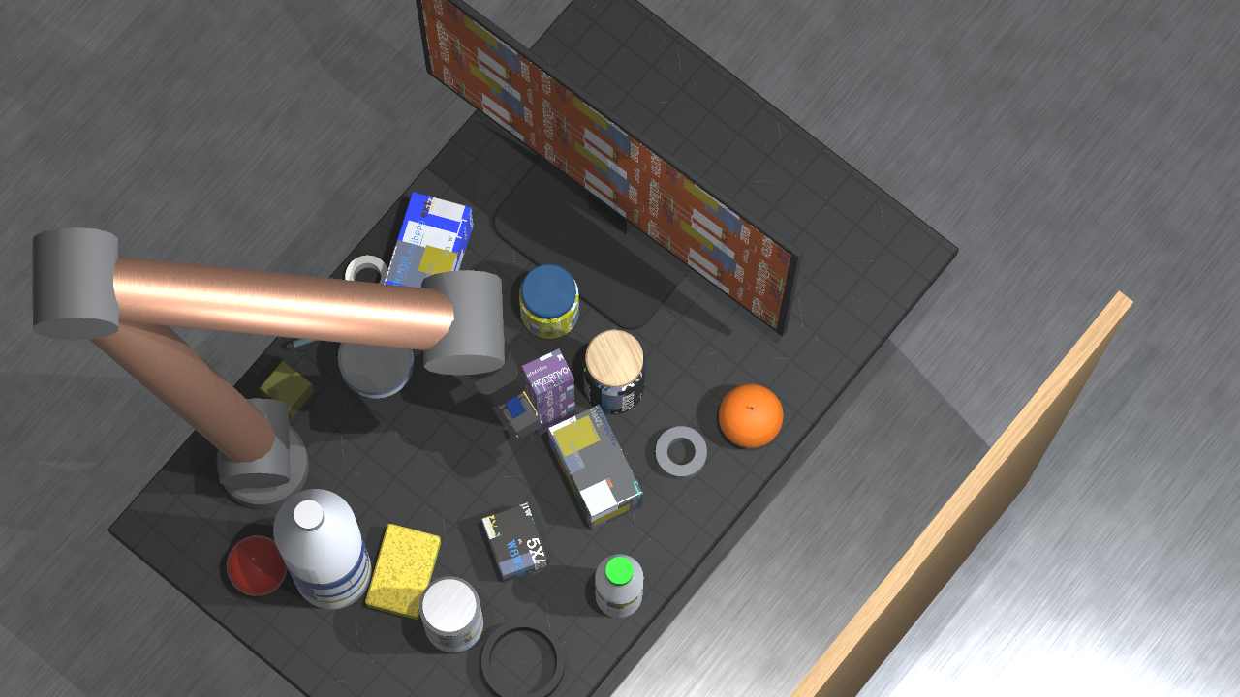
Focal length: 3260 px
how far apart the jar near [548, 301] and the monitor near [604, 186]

15 cm.

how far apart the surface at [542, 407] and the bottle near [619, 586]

22 cm.

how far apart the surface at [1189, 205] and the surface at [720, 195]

138 cm.

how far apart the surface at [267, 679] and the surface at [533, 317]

93 cm.

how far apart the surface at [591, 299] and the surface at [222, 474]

48 cm.

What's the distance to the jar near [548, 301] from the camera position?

366 cm.

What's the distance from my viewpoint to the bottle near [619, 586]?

354 cm.

